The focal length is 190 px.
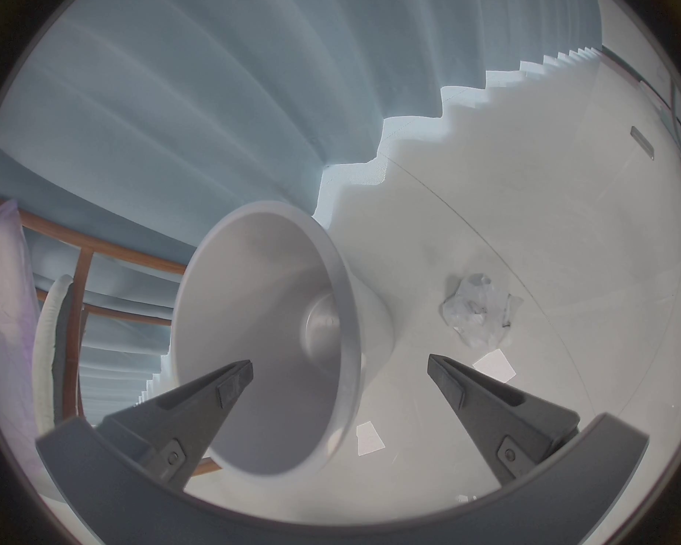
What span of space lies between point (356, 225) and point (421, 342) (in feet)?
0.84

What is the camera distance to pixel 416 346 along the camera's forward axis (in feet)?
0.93

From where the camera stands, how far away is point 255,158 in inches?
10.34

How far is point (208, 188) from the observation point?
12.93 inches

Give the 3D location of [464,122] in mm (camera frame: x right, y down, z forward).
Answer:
(301, -364, 336)

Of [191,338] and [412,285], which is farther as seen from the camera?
[412,285]

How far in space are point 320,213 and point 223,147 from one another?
0.830 ft

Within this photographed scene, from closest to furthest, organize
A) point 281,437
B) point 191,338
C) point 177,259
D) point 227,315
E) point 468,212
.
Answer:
point 281,437, point 191,338, point 227,315, point 468,212, point 177,259

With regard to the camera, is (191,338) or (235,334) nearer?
(191,338)

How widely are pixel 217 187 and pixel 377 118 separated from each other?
0.38 m

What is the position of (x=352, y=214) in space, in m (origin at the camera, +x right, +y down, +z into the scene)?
(0.026, -0.125, 0.402)

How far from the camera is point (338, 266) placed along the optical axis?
10.2 cm

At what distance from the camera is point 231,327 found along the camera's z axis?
0.23m

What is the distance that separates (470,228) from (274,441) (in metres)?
0.41

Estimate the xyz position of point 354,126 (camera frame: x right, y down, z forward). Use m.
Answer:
(0.025, -0.270, 0.300)

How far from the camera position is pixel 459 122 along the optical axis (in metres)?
0.34

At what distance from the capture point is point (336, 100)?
24.8 centimetres

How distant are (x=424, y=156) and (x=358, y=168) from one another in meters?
0.16

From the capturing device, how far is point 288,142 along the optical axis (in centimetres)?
31.5

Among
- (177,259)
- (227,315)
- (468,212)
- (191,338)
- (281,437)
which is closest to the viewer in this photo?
(281,437)

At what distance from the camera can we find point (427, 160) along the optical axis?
356mm

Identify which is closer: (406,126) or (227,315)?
(227,315)

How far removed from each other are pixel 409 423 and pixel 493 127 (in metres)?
0.64
